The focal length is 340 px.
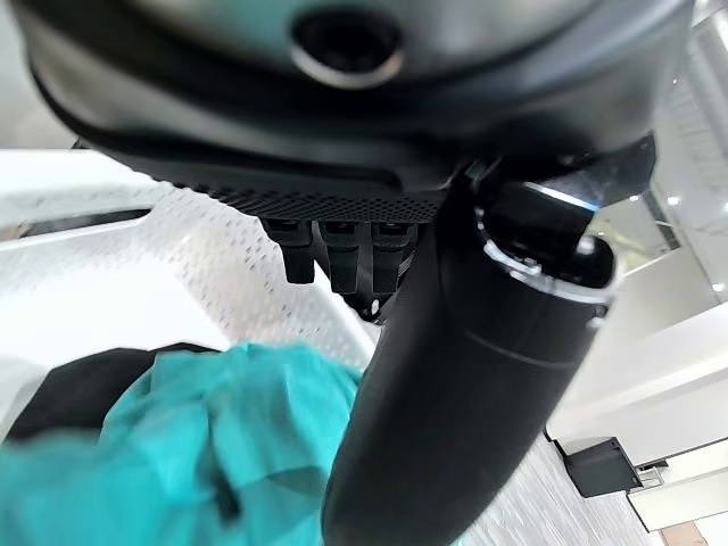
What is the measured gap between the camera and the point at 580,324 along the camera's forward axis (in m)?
0.063

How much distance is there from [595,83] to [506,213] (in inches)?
0.92

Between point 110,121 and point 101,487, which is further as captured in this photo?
point 101,487

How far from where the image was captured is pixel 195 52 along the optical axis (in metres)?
0.051

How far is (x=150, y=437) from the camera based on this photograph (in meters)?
0.101

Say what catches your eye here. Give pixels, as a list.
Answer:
- teal garment (193, 444)
- basket wall (217, 243)

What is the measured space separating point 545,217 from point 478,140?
19mm

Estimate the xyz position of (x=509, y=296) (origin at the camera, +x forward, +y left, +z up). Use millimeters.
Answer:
(63, -23, -2)

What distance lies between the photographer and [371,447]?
85mm

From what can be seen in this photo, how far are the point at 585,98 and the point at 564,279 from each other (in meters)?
0.031

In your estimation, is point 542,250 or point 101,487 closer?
point 542,250

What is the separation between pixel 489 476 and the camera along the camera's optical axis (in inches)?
3.03

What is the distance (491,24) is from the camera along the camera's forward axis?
1.91 inches

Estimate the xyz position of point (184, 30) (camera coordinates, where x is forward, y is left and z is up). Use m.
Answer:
(0.049, 0.028, 0.037)

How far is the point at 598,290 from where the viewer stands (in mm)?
61

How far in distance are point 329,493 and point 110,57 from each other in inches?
4.43

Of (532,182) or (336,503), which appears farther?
(336,503)

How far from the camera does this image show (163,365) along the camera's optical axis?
174 millimetres
